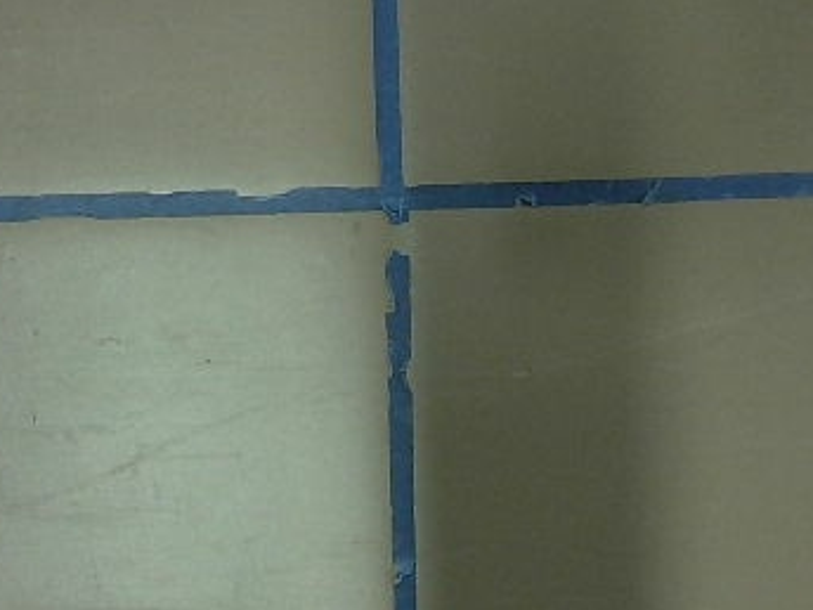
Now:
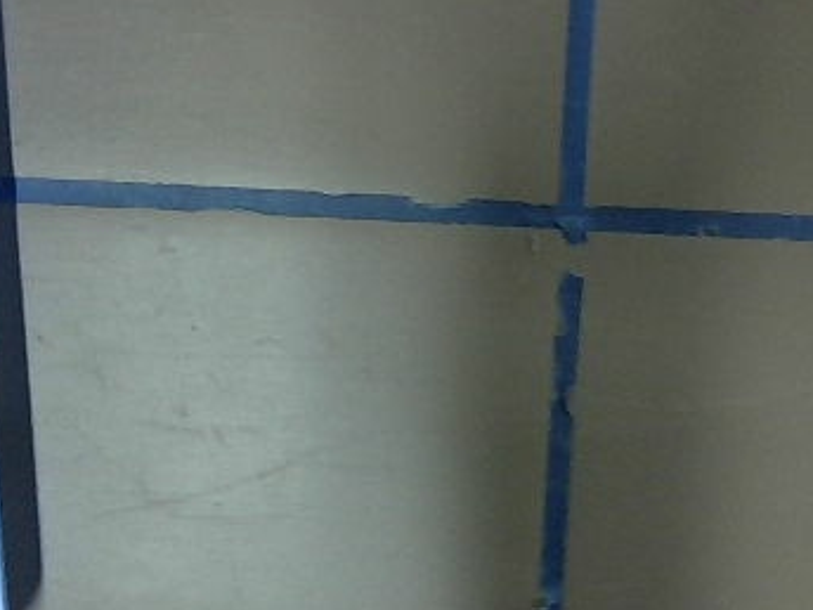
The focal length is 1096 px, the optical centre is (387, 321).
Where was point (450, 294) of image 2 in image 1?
[281, 282]
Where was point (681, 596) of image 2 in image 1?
[532, 559]
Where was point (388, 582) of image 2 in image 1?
[248, 567]
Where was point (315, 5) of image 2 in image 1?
[126, 15]
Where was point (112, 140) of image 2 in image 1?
out of view
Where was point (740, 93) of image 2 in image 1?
[537, 70]
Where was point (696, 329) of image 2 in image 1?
[519, 299]
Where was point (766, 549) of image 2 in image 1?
[609, 507]
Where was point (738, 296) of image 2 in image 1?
[556, 264]
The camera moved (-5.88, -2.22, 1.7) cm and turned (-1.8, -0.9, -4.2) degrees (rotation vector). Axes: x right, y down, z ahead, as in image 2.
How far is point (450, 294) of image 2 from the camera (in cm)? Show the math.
Match in image 1: (281, 282)
Lens distortion: small
Without the rotation = (281, 282) rotated by (1.8, 0.9, 4.2) degrees = (303, 241)
Shift in x = 303 - 450 = -147 px
Pixels from centre = 303 - 387 = -84 px
Depth = (focal length × move right - pixels from centre × move ahead) / shift = (1096 × (-5.88) - (-84) × 1.7) / (-147) = (-6444.48 - (-142.8)) / (-147) = -6301.68 / (-147) = 42.9 cm
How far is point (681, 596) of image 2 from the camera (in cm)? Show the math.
Match in image 1: (532, 559)
Lens distortion: small
Without the rotation = (532, 559) rotated by (1.8, 0.9, 4.2) degrees = (532, 534)
Shift in x = 532 - 681 = -149 px
Pixels from centre = 532 - 387 = 145 px
Depth = (focal length × move right - pixels from centre × move ahead) / shift = (1096 × (-5.88) - 145 × 1.7) / (-149) = (-6444.48 - 246.5) / (-149) = -6690.98 / (-149) = 44.9 cm
